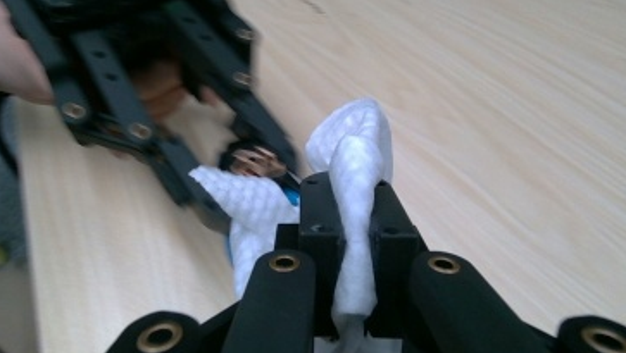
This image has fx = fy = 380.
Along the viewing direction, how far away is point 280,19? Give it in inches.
13.7 inches.
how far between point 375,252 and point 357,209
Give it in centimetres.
1.3 centimetres.
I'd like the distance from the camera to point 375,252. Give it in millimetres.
76 millimetres.
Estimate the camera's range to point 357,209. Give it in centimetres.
8.6 centimetres.
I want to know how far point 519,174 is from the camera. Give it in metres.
0.220 metres.
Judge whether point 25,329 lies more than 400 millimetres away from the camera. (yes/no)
No.
